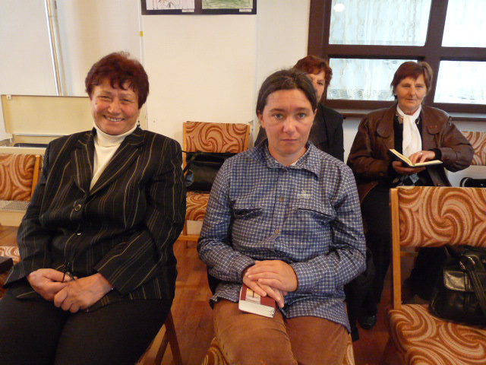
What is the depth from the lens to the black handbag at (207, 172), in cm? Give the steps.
Edge pixels: (185, 152), (235, 153)
Actual size across the view ≈ 31.1 cm
Size in pixels = √((235 - 185)² + (153 - 152)²) = 50 px
Focal length ≈ 380 px
Distance from the camera = focal length · actual size / size in pixels = 380 · 31.1 / 50 = 236.4 cm
